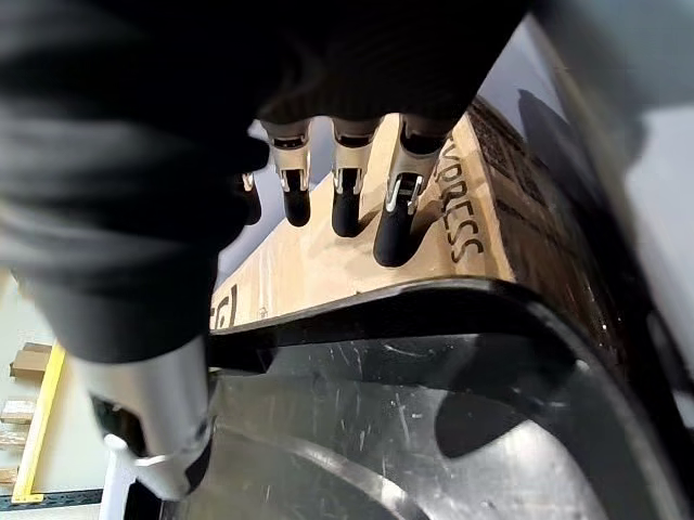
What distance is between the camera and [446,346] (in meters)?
0.143

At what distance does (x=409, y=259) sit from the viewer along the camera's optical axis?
0.152m

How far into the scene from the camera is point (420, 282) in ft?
0.354

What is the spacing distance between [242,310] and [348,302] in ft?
0.593

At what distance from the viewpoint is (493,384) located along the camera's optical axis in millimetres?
129

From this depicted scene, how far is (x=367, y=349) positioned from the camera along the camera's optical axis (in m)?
0.168

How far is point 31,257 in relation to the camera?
0.051m

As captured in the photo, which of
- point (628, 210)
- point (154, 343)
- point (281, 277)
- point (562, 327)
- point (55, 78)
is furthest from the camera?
point (281, 277)

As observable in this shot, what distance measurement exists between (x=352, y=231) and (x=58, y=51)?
0.154 m

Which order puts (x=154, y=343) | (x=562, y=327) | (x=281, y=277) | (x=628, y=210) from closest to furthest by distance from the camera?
(x=154, y=343)
(x=562, y=327)
(x=628, y=210)
(x=281, y=277)

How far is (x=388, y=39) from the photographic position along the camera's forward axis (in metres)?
0.063

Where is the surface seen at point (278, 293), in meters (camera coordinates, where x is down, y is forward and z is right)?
(0.012, 0.250, -0.039)

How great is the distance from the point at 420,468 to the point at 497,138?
15.1 cm

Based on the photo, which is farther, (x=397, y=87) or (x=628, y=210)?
(x=628, y=210)

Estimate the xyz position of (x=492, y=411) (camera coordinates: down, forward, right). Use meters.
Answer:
(0.050, 0.127, 0.060)

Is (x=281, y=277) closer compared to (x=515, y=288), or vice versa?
(x=515, y=288)

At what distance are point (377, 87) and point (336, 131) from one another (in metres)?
0.060

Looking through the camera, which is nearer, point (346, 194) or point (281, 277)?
point (346, 194)

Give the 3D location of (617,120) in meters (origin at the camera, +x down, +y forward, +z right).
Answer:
(-0.067, 0.148, 0.124)

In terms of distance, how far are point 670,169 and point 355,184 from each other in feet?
0.387

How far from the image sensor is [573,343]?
0.276ft

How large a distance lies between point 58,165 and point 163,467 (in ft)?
0.220

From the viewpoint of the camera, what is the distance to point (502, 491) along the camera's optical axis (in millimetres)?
118
